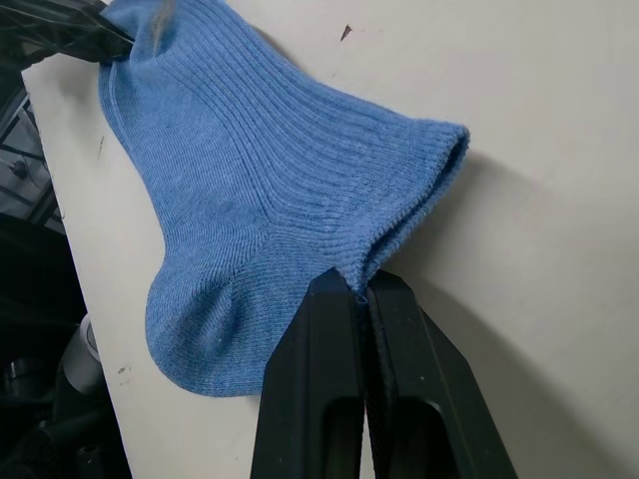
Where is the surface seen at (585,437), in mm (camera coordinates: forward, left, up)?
(78, -55, -41)

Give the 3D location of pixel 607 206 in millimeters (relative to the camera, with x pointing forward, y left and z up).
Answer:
(85, -64, 7)

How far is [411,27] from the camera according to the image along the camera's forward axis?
12.5 centimetres

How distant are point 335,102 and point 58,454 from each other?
0.901 feet

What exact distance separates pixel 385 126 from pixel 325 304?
55 mm

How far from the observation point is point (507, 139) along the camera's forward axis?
3.85 inches

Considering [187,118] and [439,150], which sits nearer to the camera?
[439,150]

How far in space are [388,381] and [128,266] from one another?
14.6cm

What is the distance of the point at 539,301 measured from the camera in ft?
0.29

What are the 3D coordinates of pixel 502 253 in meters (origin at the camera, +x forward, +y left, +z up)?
(0.093, -0.044, -0.004)

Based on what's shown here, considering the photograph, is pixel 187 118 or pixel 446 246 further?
pixel 187 118

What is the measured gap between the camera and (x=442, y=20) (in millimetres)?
120

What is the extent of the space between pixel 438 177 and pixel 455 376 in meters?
0.05

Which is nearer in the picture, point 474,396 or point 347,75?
point 474,396

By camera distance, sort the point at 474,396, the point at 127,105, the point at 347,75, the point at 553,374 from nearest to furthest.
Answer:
the point at 474,396
the point at 553,374
the point at 347,75
the point at 127,105

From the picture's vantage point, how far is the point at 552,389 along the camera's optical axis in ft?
0.27

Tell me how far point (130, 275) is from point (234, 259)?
0.07m

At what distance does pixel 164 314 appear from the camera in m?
0.12

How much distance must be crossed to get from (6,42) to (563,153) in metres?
0.28

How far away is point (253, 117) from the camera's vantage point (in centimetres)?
14.0

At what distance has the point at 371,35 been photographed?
0.436ft

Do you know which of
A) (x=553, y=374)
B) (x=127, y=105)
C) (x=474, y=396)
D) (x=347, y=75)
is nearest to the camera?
(x=474, y=396)

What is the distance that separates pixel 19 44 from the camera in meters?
0.21
